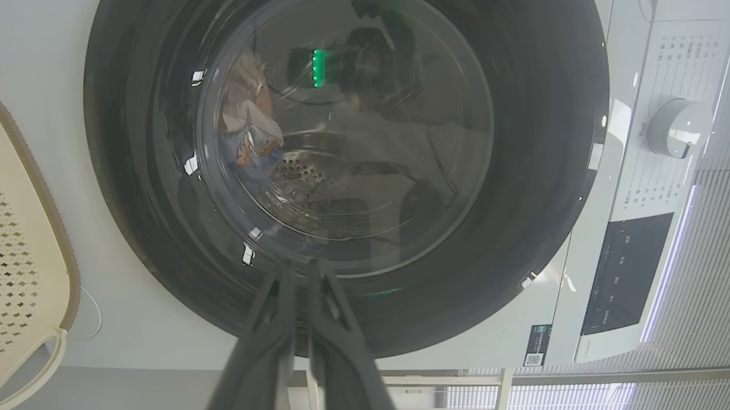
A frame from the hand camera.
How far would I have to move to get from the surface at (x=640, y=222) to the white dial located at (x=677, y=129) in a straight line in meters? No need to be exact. roughly 0.12 m
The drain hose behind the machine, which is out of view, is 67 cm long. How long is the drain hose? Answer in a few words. 67 cm long
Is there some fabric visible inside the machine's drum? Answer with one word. Yes
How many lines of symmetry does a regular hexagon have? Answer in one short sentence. A regular hexagon has six lines of symmetry.
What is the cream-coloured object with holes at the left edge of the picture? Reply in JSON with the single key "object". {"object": "basket"}
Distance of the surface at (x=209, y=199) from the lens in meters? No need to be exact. I'd say 0.44 m.
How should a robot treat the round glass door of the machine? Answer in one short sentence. Move it gently by its rim and avoid knocking or scratching the glass.
